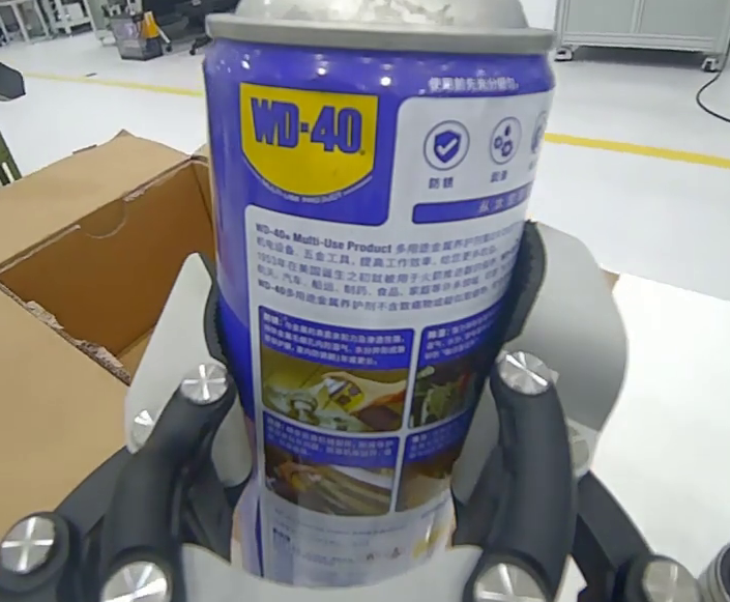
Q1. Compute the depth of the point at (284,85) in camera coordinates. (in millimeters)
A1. ~66 millimeters

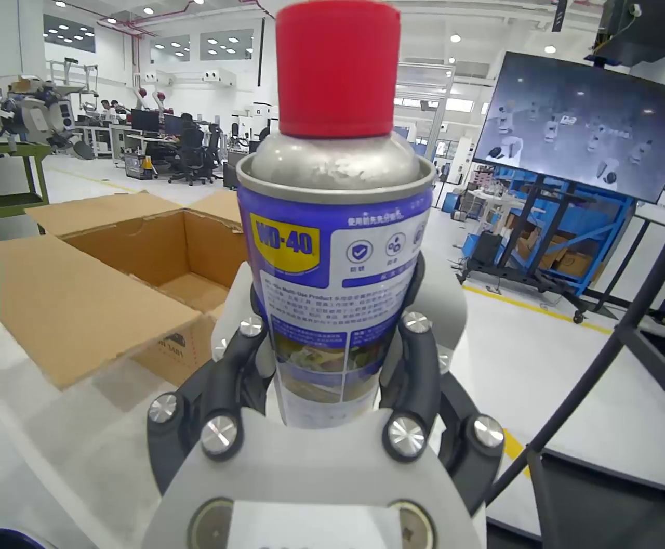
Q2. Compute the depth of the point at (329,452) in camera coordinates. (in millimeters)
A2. ~55 millimeters

